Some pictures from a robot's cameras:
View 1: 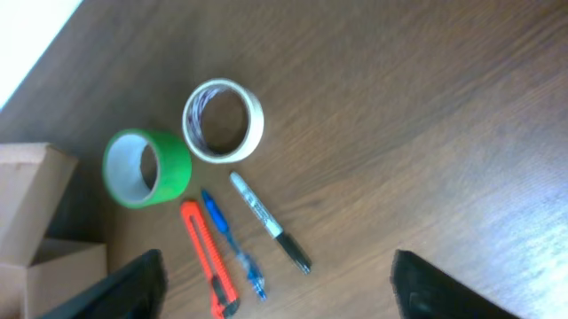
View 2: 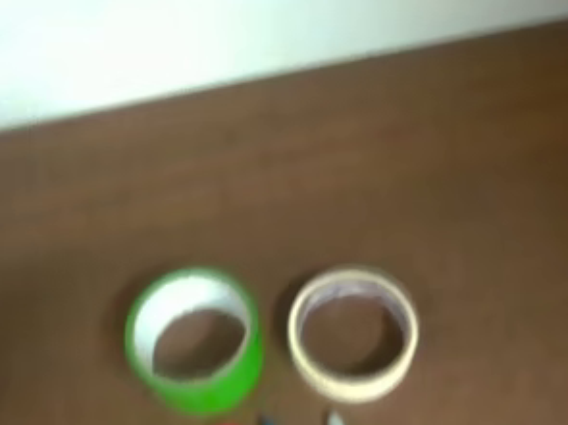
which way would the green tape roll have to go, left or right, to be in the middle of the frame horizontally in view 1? right
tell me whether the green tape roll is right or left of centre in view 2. left
